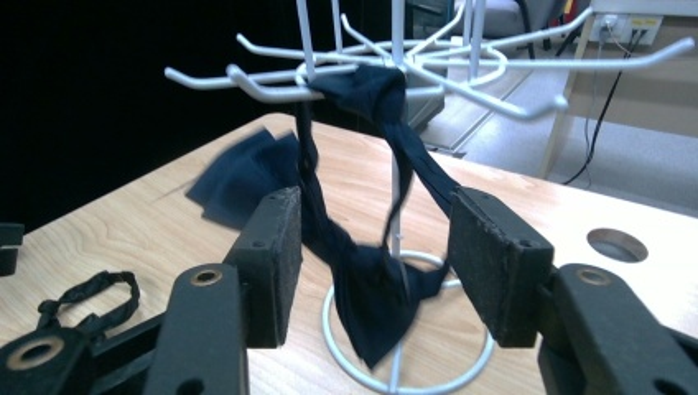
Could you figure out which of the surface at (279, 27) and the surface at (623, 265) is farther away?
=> the surface at (279, 27)
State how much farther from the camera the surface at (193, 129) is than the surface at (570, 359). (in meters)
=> 1.085m
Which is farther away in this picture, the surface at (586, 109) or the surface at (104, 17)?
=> the surface at (586, 109)
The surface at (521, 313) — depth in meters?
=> 0.074m
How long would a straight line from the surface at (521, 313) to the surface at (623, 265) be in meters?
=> 0.330m
